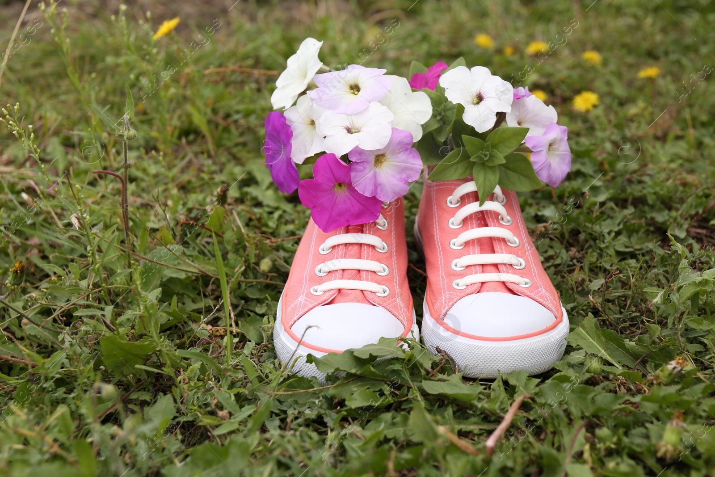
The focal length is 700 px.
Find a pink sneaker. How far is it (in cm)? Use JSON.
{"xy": [486, 283], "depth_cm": 48.4}
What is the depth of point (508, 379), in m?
0.45
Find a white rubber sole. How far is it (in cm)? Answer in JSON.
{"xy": [496, 351], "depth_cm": 45.2}
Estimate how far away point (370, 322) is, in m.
0.46
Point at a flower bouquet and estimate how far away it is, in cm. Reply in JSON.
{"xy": [403, 134], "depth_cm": 48.8}
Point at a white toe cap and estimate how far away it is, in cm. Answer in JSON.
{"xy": [346, 326], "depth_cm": 45.8}
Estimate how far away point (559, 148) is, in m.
0.51
